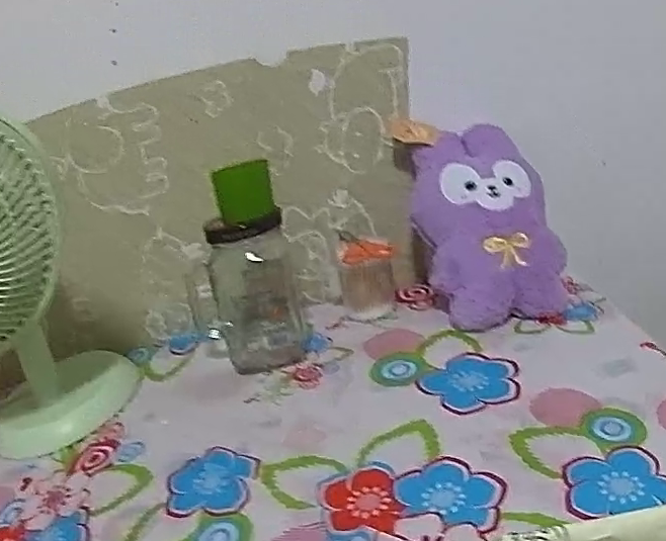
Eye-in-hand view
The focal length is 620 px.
**Between the spot at 536,181 and the spot at 156,304, how far is it?
(1) 43 cm (2) 25 cm**
1

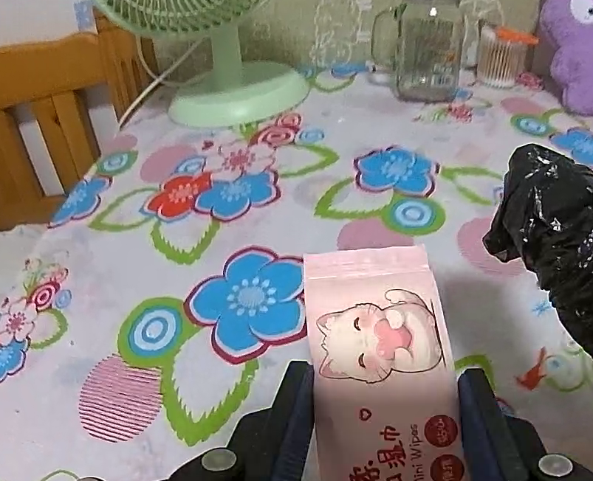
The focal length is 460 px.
**Between the spot at 311,394 and the spot at 470,404, how far is it?
(1) 4 cm (2) 6 cm**
1

